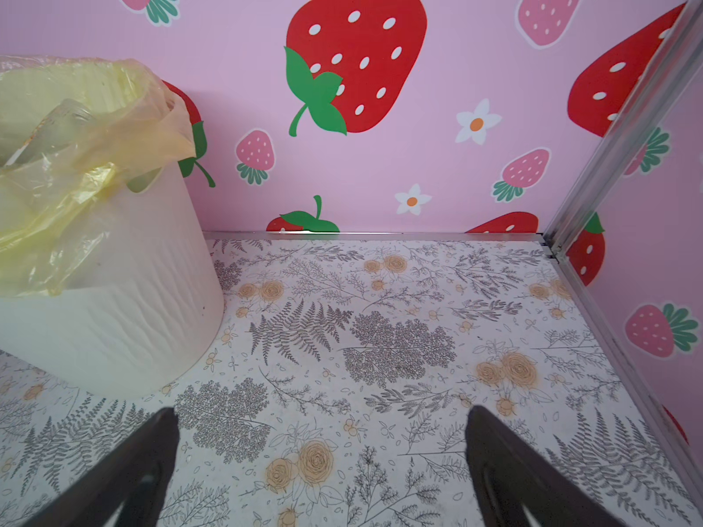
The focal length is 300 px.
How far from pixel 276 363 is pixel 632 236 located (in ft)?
1.751

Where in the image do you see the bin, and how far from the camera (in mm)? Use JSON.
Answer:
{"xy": [110, 319], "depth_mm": 257}

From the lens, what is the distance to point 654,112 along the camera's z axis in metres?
0.423

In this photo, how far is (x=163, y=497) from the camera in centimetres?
8.3

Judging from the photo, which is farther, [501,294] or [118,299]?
[501,294]

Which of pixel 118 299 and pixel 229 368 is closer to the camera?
pixel 118 299

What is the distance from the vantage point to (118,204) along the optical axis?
0.207m

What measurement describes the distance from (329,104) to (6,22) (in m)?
0.442

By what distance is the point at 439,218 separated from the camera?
57.7 cm

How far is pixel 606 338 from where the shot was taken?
46.0 cm

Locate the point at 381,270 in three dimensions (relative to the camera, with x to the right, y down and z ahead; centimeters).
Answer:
(4.8, 1.1, 51.1)

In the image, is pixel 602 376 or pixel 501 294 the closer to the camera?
pixel 602 376

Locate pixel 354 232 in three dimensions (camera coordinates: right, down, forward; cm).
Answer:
(0.3, -5.9, 59.4)

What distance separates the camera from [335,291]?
481 millimetres

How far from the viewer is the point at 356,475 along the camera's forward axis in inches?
12.84

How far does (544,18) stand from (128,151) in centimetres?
46.9

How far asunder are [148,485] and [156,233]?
23.7 cm

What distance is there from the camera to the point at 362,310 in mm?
458
